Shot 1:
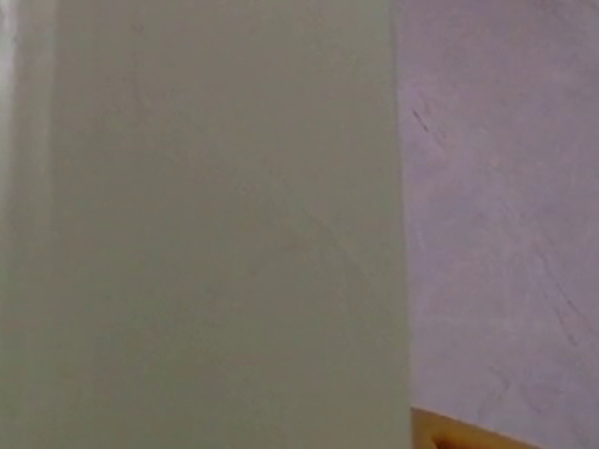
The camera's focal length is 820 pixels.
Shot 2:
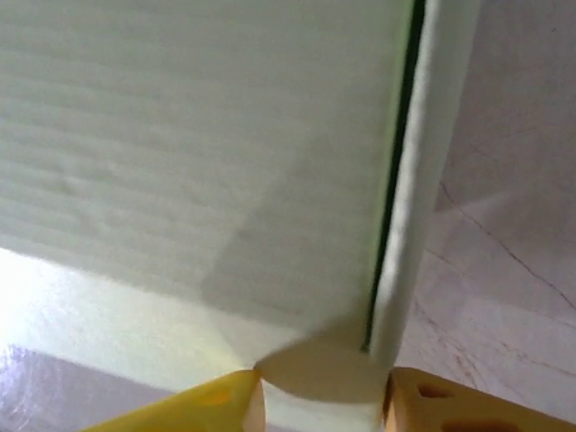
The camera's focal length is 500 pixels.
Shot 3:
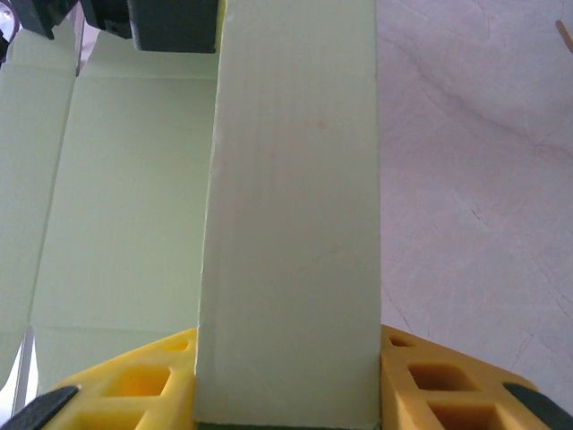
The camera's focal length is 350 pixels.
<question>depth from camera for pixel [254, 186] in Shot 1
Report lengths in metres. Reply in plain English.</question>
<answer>The distance between the lens and pixel [254, 186] in Shot 1 is 0.075 meters.</answer>
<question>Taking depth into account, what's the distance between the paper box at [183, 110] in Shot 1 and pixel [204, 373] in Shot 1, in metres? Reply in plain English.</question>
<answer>Taking depth into account, the paper box at [183, 110] in Shot 1 and pixel [204, 373] in Shot 1 are 0.024 meters apart.</answer>
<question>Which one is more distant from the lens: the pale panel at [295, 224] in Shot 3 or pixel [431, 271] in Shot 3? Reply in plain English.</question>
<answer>Ranking the pale panel at [295, 224] in Shot 3 and pixel [431, 271] in Shot 3 by depth, the farther comes out as pixel [431, 271] in Shot 3.</answer>
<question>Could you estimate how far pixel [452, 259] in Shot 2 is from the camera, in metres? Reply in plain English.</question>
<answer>Relative to the camera, pixel [452, 259] in Shot 2 sits at a depth of 0.105 meters.</answer>
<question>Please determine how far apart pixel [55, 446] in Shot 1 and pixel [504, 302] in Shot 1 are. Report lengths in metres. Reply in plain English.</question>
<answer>Between pixel [55, 446] in Shot 1 and pixel [504, 302] in Shot 1, the distance is 0.189 meters.</answer>
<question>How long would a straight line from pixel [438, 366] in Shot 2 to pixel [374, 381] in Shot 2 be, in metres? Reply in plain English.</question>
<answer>In the real scene, pixel [438, 366] in Shot 2 and pixel [374, 381] in Shot 2 are separated by 0.042 meters, point to point.</answer>
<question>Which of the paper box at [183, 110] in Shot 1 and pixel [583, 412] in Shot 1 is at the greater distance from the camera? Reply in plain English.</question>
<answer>As for the paper box at [183, 110] in Shot 1 and pixel [583, 412] in Shot 1, the farther away is pixel [583, 412] in Shot 1.</answer>
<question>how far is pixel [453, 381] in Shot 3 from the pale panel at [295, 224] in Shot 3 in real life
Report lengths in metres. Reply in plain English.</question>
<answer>distance from the pale panel at [295, 224] in Shot 3 to pixel [453, 381] in Shot 3 is roughly 0.043 meters</answer>
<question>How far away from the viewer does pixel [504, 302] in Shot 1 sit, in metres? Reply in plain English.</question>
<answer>In camera coordinates, pixel [504, 302] in Shot 1 has a depth of 0.241 meters.</answer>
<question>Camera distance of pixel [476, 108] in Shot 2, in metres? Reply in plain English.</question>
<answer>The image puts pixel [476, 108] in Shot 2 at a depth of 0.090 meters.</answer>
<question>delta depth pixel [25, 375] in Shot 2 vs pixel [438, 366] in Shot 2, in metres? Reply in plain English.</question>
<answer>The difference in camera distance, pixel [25, 375] in Shot 2 minus pixel [438, 366] in Shot 2, is 0.072 meters.</answer>
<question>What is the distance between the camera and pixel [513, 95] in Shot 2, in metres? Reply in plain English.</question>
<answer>The image puts pixel [513, 95] in Shot 2 at a depth of 0.086 meters.</answer>
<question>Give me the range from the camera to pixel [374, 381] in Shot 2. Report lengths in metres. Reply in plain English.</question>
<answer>The range from the camera to pixel [374, 381] in Shot 2 is 0.084 meters.</answer>
